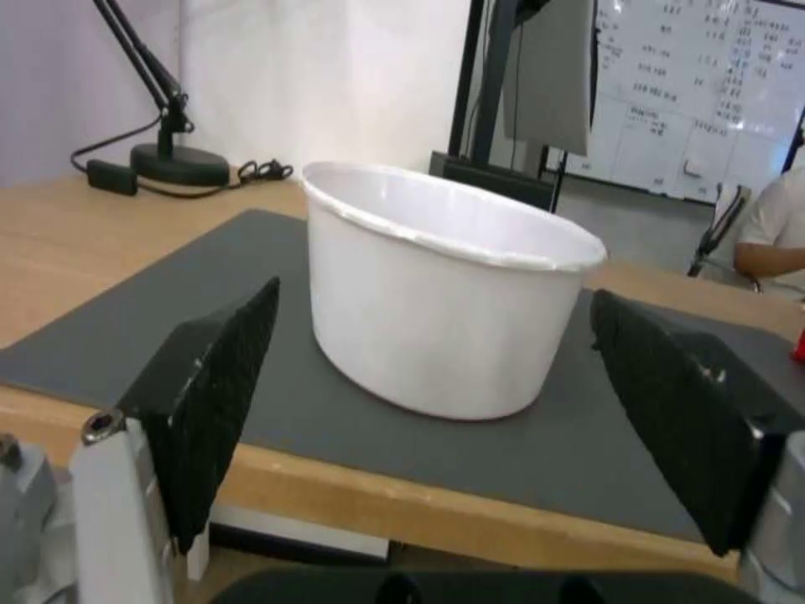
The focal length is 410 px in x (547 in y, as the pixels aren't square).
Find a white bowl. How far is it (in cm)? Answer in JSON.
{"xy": [445, 283], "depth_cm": 23.1}
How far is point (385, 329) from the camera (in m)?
0.251
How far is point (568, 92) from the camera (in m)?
1.707
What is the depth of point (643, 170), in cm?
283.7
